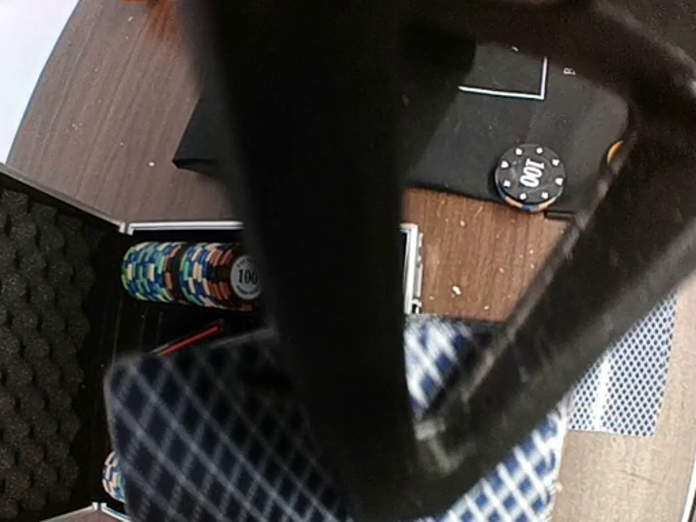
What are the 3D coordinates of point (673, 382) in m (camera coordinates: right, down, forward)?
(0.178, 0.065, 0.200)

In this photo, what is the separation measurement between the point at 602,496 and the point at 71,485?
1.109ft

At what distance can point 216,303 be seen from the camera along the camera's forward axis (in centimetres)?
26.2

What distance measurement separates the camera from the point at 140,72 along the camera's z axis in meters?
0.396

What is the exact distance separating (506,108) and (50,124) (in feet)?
1.555

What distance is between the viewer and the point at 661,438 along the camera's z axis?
195 millimetres

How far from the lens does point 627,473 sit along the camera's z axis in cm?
19.6

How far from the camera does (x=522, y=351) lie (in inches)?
1.81

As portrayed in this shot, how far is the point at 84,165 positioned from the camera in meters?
0.389

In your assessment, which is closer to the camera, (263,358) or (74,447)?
(263,358)

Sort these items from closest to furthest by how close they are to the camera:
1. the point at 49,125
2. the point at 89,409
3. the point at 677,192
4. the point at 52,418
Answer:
the point at 677,192 → the point at 52,418 → the point at 89,409 → the point at 49,125

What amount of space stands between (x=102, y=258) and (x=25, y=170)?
0.269 m

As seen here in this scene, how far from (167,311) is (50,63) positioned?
43.3 centimetres

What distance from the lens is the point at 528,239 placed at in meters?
0.246

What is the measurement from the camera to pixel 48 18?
0.478 m

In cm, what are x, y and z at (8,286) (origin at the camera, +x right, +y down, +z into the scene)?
(-19.6, 1.1, 21.5)

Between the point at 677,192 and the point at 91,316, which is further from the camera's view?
the point at 91,316

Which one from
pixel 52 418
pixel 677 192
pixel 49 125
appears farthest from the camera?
pixel 49 125

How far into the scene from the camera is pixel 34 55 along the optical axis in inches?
18.69

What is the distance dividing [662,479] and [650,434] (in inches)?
1.16

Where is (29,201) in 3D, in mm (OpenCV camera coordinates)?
(-189, -38, 226)

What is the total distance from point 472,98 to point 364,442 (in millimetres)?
273

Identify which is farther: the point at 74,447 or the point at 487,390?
the point at 74,447
